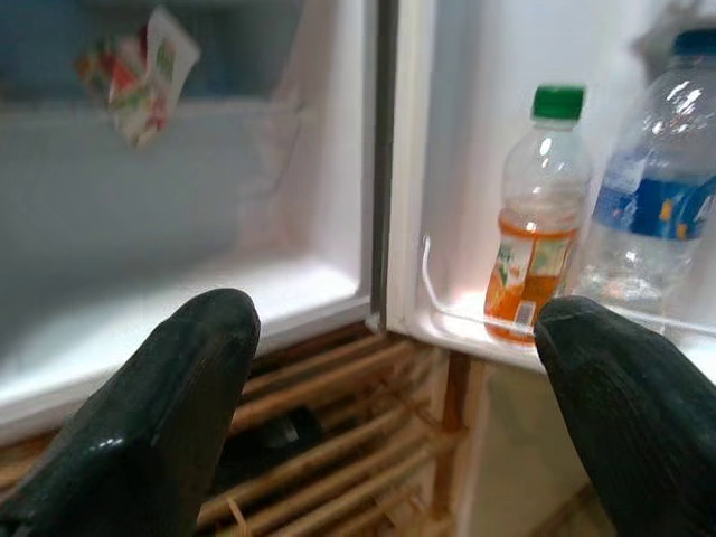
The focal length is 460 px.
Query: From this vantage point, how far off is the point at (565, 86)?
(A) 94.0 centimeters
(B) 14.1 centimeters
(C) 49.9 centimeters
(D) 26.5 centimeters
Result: D
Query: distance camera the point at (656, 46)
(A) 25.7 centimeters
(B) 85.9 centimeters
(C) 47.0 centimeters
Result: A
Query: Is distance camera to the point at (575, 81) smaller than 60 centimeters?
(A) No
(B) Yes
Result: B
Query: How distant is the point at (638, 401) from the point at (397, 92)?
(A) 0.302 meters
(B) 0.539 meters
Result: A
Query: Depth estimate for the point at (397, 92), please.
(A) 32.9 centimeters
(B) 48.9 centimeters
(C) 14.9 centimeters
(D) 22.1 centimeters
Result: A
